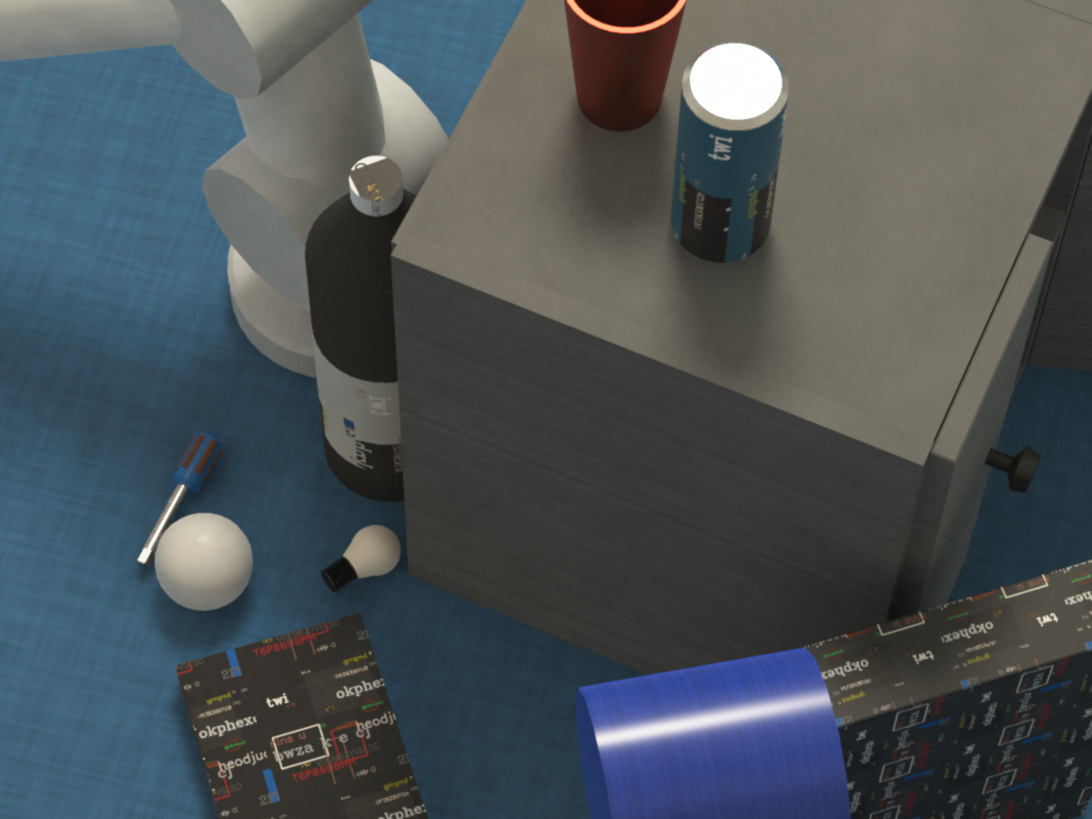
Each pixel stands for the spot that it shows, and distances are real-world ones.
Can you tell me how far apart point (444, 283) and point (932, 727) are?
35.8cm

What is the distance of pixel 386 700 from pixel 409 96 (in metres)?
0.371

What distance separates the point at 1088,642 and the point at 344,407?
0.495 metres

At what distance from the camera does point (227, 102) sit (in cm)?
224.1

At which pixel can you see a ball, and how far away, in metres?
[203,561], 2.009 metres

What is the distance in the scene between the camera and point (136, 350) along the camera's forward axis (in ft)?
7.042

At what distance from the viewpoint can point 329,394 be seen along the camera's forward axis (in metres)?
2.005

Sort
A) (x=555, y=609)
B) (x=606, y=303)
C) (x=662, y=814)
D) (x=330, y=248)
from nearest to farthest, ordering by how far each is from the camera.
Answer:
(x=662, y=814) < (x=606, y=303) < (x=330, y=248) < (x=555, y=609)

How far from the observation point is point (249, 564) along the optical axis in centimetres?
203.2

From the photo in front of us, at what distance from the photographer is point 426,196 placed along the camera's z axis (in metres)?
1.752

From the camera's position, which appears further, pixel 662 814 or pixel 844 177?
pixel 844 177

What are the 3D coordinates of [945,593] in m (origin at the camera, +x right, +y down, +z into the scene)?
(0.244, 0.113, 2.013)

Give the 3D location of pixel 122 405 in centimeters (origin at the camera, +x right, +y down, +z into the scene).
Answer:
(-27.4, -0.3, 212.7)

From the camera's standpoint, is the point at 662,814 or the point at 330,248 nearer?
the point at 662,814

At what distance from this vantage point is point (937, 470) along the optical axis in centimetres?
169.2

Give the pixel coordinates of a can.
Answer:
(728, 151)

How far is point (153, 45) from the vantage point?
1928 millimetres

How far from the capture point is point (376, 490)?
208.3cm

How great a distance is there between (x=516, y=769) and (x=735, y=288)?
1.365 feet
